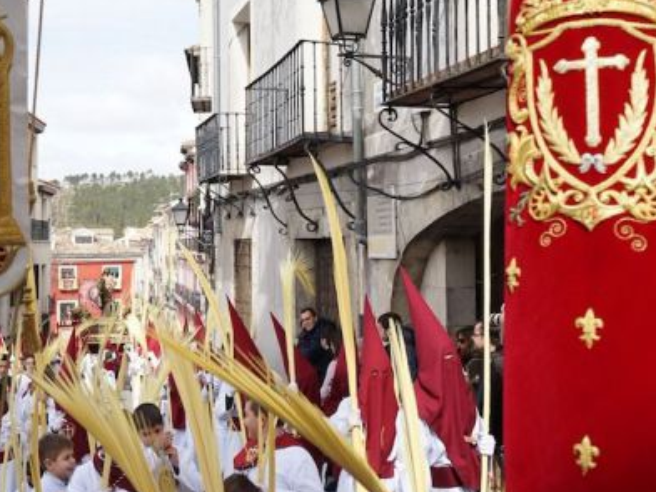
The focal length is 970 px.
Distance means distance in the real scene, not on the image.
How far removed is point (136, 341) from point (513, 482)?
5.45m

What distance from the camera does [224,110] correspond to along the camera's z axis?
1732cm

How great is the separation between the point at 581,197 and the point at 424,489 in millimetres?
1444

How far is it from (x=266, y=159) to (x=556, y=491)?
33.9ft

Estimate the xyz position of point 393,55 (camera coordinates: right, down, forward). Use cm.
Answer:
(56, -166, 847)

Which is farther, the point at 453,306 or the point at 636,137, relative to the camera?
the point at 453,306

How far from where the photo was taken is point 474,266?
927 cm

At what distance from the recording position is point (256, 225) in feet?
49.7

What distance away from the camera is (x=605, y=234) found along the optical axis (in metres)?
2.12

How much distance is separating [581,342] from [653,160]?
16.3 inches

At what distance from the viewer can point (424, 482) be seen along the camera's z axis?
327cm

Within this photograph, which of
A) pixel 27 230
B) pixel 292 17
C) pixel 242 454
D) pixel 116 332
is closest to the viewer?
pixel 27 230

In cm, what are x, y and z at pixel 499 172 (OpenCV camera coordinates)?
(126, -54, 726)

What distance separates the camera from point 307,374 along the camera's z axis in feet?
21.6

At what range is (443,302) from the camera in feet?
29.9

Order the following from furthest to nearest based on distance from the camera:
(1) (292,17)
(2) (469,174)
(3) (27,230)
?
(1) (292,17) → (2) (469,174) → (3) (27,230)

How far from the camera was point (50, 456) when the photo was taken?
5.06 metres

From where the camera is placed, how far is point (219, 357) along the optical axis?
9.34ft

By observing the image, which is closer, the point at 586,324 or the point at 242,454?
the point at 586,324

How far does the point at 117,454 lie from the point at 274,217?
10.4 m

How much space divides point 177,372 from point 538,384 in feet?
4.27

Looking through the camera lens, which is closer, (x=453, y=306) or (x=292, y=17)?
(x=453, y=306)

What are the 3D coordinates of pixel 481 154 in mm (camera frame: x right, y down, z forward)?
(1179, -712, 7611)
